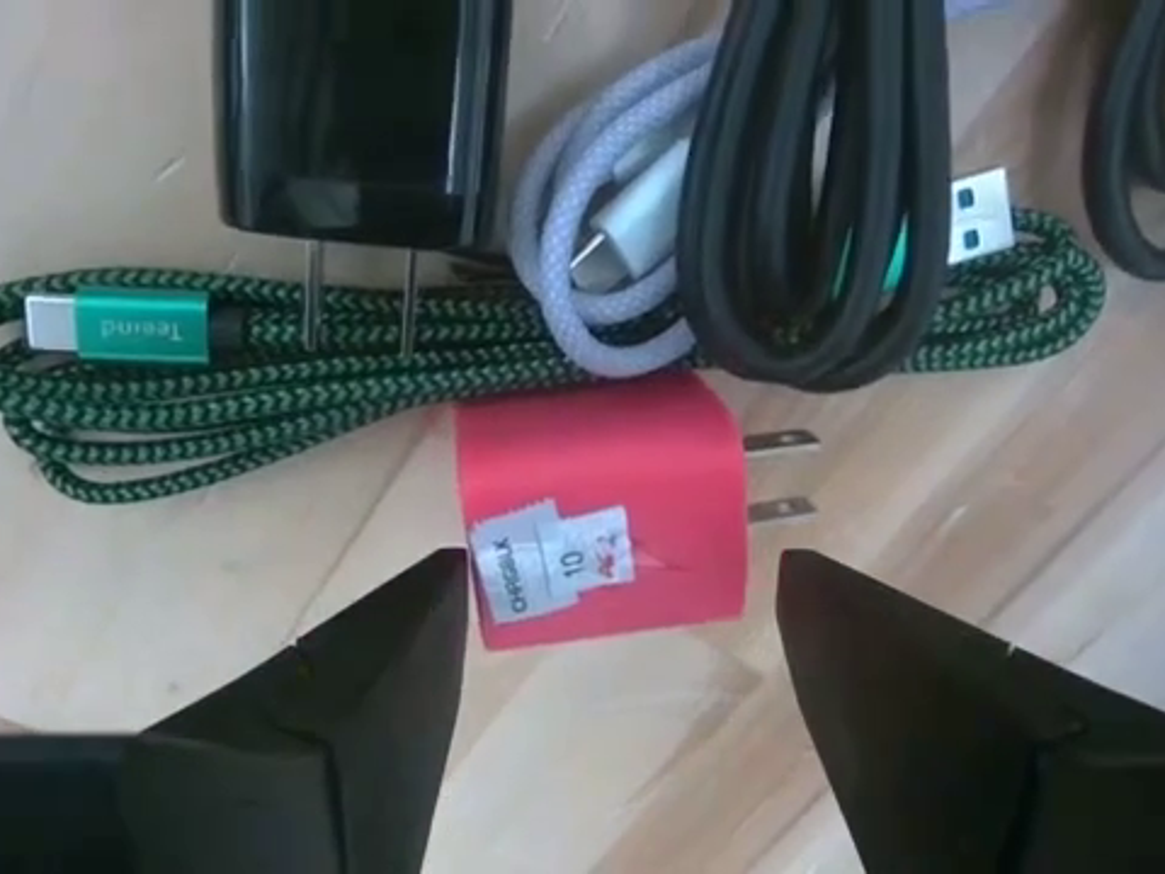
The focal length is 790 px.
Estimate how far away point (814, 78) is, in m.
0.090
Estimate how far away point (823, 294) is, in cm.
9.5
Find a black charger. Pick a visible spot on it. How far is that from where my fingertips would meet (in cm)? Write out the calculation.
Where the fingertips would meet: pixel (628, 579), depth ≈ 10.9 cm
Black charger: pixel (362, 81), depth ≈ 8.5 cm
Ahead = object depth − fingertip depth = 8.5 − 10.9 = -2.4 cm
Right of the fingertips ≈ -3.1 cm
Down from the fingertips ≈ -5.8 cm
Total distance = √(ahead² + right² + down²) = √((-2.4)² + (-3.1)² + (-5.8)²) = 7.0 cm
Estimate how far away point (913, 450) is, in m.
0.147
